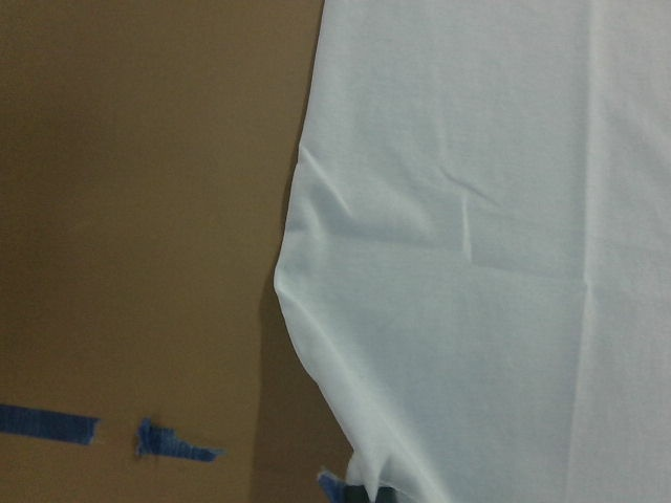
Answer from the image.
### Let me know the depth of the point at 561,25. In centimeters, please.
25.5 centimeters.

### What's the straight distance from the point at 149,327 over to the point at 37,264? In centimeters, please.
5.2 centimeters.

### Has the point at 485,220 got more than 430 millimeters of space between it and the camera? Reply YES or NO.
NO.

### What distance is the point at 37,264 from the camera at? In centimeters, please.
19.6 centimeters.

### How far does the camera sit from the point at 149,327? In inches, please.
7.8 inches.

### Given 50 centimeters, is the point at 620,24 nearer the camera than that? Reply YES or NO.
YES.

